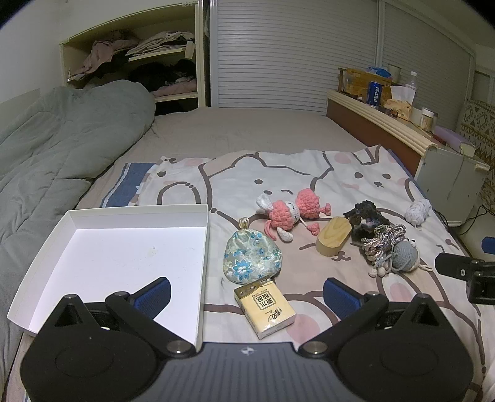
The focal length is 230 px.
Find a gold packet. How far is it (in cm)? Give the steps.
Position in the image: (263, 305)
Edge pixels: (245, 316), (282, 294)
Span in pixels = √((282 - 245)² + (316 - 294)²) = 43 px
Physical span ≈ 5.5 cm
Depth = focal length × physical span / span in pixels = 230 × 5.5 / 43 = 29.4 cm
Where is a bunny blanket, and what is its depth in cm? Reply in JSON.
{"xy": [229, 182], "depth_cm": 53.5}
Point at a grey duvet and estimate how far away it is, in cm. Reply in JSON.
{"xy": [67, 137], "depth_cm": 58.0}
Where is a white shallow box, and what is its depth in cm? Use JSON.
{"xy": [96, 253], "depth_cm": 36.1}
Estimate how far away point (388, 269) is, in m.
0.326
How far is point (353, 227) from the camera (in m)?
0.390
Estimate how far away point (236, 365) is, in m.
0.053
